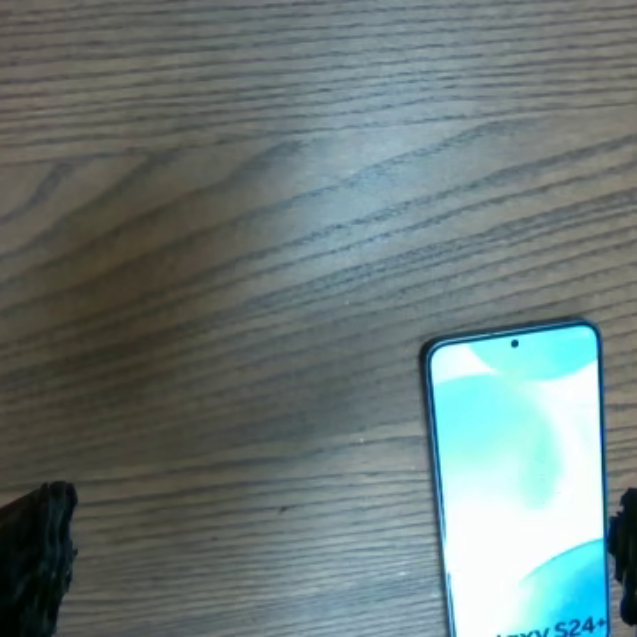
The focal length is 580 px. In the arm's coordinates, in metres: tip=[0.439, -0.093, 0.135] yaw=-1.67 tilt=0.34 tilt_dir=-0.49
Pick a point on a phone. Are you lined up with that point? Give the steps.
Phone: at (512, 379)
Spot straight below the gripper: (301, 352)
Offset right in the picture ≈ 0.086 m
Offset up in the picture ≈ -0.010 m
Picture right, in the arm's axes = (cos(yaw), sin(yaw)) = (cos(-1.67), sin(-1.67)) = (-0.099, -0.995)
Picture up, in the arm's axes = (-sin(yaw), cos(yaw)) = (0.995, -0.099)
Move = offset right × picture right + offset up × picture up = 0.086 × (-0.099, -0.995) + (-0.010) × (0.995, -0.099) = (-0.018, -0.085) m
Goal = tip + move = (0.439, -0.093) + (-0.018, -0.085) = (0.421, -0.178) m
Length of the move = √((-0.018)² + (-0.085)²) = 0.087 m
Lined up (within 0.02 m)? 0.087 ≥ 0.02, so no
